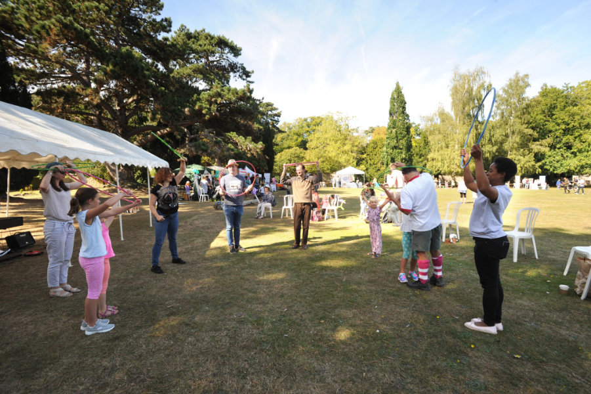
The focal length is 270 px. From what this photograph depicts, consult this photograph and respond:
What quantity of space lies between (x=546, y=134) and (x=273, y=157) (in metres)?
38.1

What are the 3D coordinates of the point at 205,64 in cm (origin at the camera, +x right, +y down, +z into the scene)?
(-837, -1230, 2509)

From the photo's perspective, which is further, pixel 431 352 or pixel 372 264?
pixel 372 264

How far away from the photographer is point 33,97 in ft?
59.2

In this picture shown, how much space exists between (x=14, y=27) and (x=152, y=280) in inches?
799

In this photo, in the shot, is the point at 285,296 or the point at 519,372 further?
the point at 285,296

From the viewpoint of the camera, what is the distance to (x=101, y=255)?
2951 millimetres

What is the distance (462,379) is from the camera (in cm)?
235

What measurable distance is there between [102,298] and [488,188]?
456 centimetres

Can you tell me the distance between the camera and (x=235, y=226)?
623 cm

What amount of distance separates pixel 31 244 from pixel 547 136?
5271 centimetres

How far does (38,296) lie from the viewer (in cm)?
409

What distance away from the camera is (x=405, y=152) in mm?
39250

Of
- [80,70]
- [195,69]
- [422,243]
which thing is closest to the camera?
[422,243]

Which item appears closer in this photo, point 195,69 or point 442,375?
point 442,375

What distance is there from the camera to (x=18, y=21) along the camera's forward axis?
49.2 feet

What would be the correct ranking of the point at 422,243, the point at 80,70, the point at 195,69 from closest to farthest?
1. the point at 422,243
2. the point at 80,70
3. the point at 195,69

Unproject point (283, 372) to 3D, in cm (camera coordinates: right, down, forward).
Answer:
(-11, 161, 247)

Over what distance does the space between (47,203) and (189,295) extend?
2540mm

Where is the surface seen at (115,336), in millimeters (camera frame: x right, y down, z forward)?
(-2028, 1567, 3031)

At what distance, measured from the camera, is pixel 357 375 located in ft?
7.96

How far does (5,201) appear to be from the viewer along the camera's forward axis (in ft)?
51.6

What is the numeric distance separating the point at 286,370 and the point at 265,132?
3338 cm
